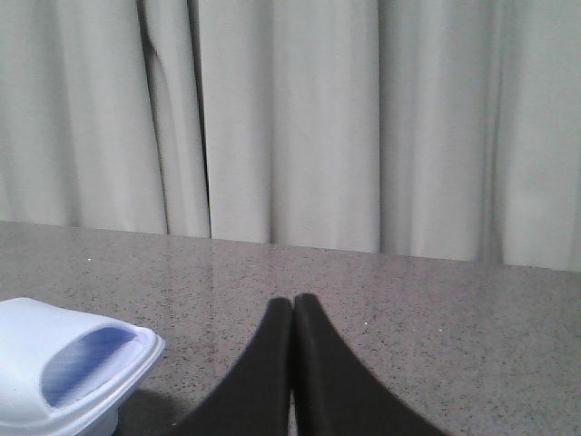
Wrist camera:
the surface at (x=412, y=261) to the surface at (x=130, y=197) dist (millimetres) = 449
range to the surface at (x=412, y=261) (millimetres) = 625
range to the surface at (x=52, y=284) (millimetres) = 540
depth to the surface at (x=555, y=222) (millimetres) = 599
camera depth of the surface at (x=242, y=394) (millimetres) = 72
